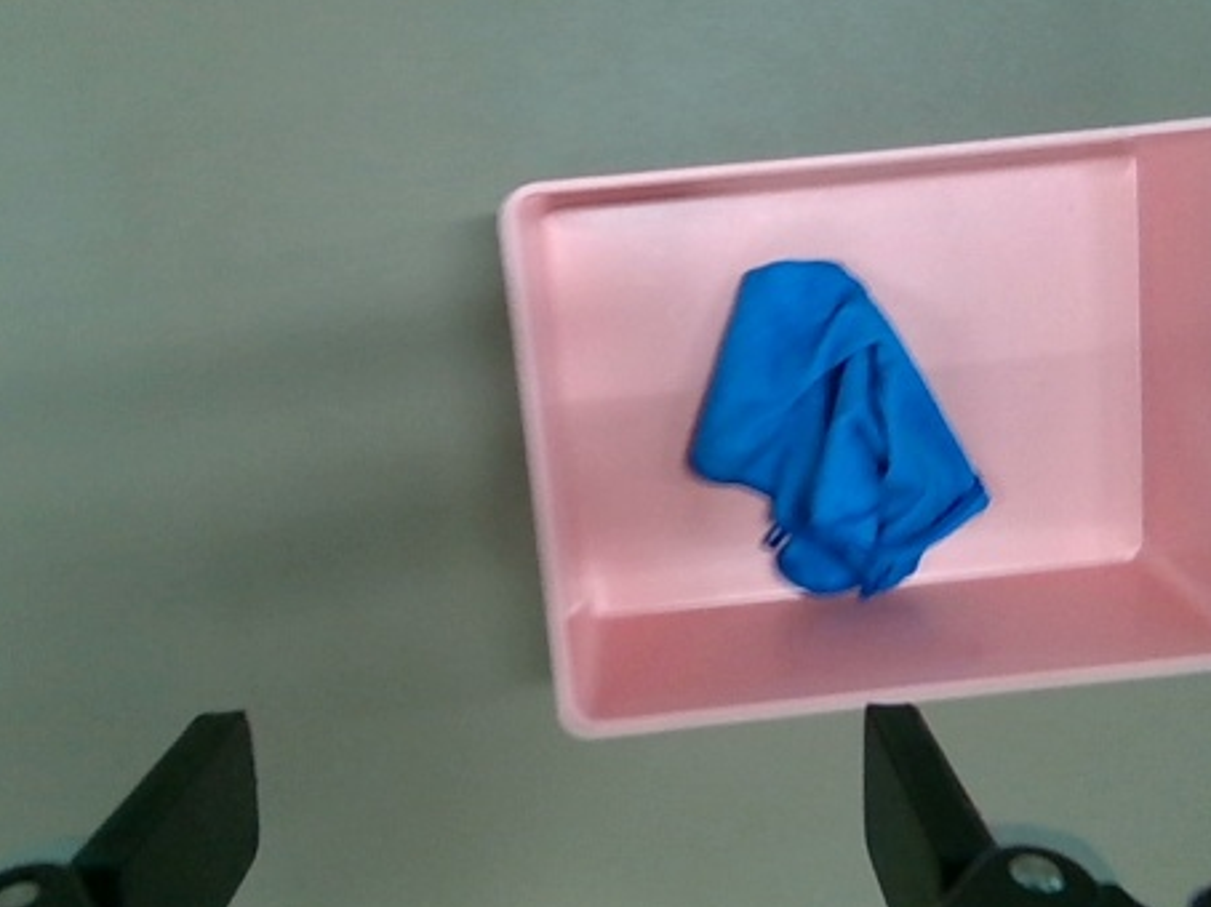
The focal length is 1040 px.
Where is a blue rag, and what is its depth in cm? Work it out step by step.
Location: (820, 420)
Edge pixels: (733, 313), (915, 569)
Apparent span = √((915 − 733)² + (569 − 313)²) = 314 px
Physical span ≈ 16.2 cm
Depth = focal length × physical span ÷ apparent span = 1040 × 16.2 ÷ 314 = 53.7 cm
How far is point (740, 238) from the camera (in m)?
0.515
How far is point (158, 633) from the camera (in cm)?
54.4
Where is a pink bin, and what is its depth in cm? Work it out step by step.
Location: (1081, 286)
Edge pixels: (889, 153), (944, 697)
Apparent span = √((944 − 889)² + (697 − 153)²) = 547 px
Physical span ≈ 25.0 cm
Depth = focal length × physical span ÷ apparent span = 1040 × 25.0 ÷ 547 = 47.5 cm
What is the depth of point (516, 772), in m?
0.564
